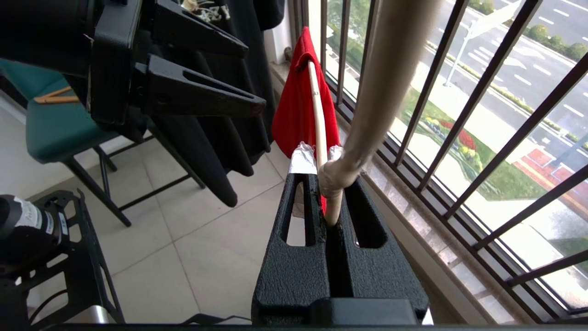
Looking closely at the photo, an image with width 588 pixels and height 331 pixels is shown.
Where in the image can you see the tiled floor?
(183, 230)

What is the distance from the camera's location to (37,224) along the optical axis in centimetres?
42.9

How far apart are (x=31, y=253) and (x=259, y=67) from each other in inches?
23.58

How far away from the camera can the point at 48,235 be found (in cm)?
44.0

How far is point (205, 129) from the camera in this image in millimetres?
756

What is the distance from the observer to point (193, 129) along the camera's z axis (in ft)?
2.26

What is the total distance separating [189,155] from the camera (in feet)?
2.32

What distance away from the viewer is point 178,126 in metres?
0.64

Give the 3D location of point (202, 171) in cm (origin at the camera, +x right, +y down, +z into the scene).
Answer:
(-23.8, 1.1, 76.7)

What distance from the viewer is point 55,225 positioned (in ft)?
1.51

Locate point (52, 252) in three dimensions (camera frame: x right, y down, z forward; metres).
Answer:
(-0.373, 0.130, 0.454)

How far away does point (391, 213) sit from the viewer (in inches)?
46.19
